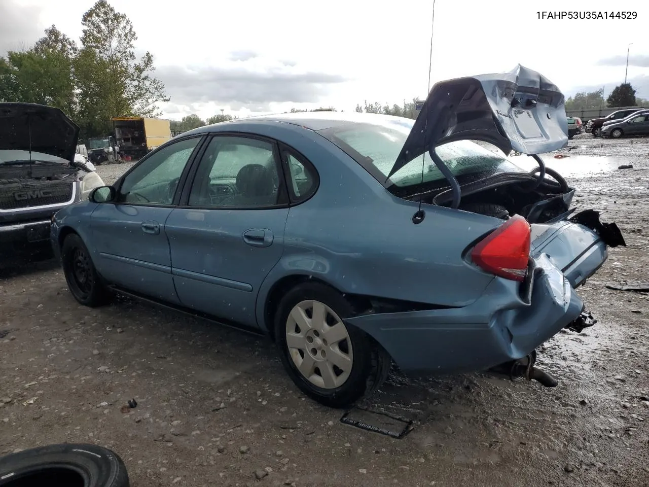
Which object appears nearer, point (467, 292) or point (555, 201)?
point (467, 292)

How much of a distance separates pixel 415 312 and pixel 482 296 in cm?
32

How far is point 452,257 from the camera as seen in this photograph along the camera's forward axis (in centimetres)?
225

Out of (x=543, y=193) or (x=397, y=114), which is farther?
(x=397, y=114)

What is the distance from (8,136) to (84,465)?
527 cm

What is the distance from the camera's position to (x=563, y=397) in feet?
9.19

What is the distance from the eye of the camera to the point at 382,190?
253 cm

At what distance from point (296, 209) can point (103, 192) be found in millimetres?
2076

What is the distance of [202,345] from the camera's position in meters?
3.74

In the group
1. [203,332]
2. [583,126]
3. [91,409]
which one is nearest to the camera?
[91,409]

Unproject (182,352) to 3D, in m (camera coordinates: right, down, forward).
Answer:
(-1.02, 0.78, 3.64)

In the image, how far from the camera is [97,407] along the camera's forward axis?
2953 mm

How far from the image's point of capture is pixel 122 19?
44406mm

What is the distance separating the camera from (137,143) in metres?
37.7

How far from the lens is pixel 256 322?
3068 mm

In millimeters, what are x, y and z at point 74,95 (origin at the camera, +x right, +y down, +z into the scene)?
(-23149, -13720, 47000)

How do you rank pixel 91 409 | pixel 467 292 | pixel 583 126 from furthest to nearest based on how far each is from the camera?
pixel 583 126 > pixel 91 409 > pixel 467 292

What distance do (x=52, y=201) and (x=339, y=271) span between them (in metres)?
4.86

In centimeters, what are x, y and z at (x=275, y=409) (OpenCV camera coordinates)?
(-28, 93, 286)

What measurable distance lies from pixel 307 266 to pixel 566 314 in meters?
1.26

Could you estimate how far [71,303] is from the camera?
189 inches

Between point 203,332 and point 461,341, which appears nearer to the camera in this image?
point 461,341

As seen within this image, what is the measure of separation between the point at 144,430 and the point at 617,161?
55.0ft
